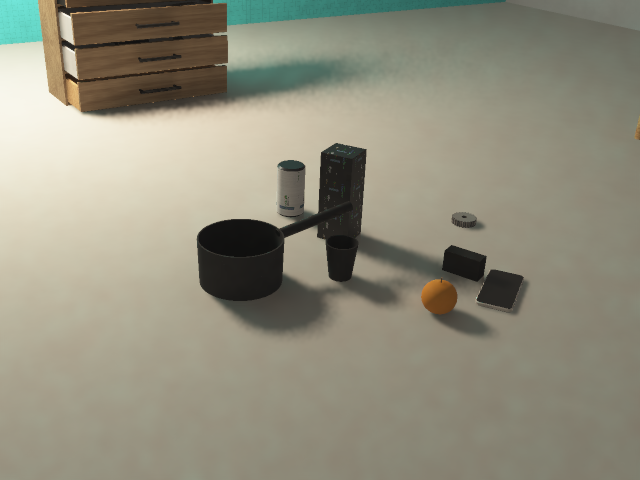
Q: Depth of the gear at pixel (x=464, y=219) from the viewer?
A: It's about 1.78 meters away.
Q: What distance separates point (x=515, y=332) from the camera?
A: Somewhere near 1.38 meters.
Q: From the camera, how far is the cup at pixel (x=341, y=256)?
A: The depth is 1.49 meters.
